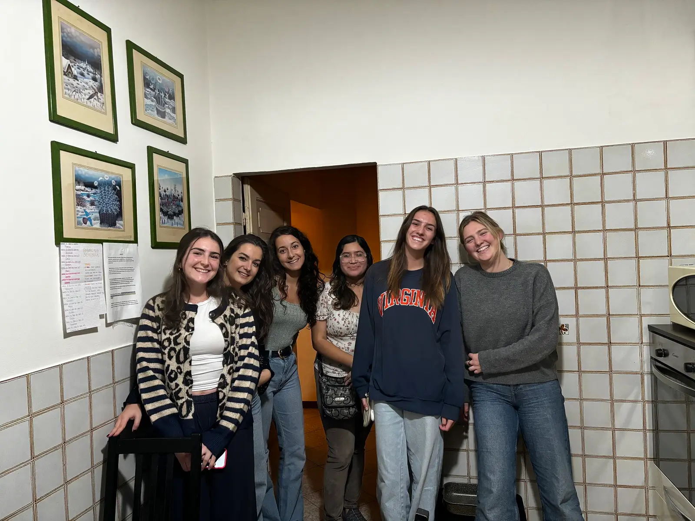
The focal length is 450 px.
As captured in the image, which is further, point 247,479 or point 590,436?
point 590,436

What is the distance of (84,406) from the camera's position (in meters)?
1.61

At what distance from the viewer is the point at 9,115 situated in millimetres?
1378

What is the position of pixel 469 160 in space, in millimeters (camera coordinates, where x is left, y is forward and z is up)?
(-639, 2381, 523)

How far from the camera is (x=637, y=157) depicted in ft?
7.29

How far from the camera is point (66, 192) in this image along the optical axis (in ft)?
5.16

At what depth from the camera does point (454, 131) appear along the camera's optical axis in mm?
2406

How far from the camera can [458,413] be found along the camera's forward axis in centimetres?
196

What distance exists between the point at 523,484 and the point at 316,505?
1.15m

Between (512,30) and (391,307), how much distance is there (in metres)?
1.58

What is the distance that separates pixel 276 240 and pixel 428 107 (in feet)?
3.56

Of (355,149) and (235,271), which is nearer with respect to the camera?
(235,271)

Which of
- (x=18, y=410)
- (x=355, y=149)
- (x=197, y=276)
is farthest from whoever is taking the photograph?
(x=355, y=149)

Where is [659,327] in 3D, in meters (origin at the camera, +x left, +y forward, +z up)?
(-1.48, 2.15, -0.32)

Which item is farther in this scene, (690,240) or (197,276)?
(690,240)

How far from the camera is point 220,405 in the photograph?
5.74 ft

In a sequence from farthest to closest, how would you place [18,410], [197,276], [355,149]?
[355,149], [197,276], [18,410]

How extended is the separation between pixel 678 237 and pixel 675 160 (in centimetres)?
37

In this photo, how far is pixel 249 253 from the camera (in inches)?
78.5

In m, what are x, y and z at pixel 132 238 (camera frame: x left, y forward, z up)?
(0.90, 1.90, 0.09)

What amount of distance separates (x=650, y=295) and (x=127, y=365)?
94.9 inches

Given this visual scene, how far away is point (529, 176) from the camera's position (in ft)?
7.63

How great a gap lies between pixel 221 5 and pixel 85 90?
1333 millimetres
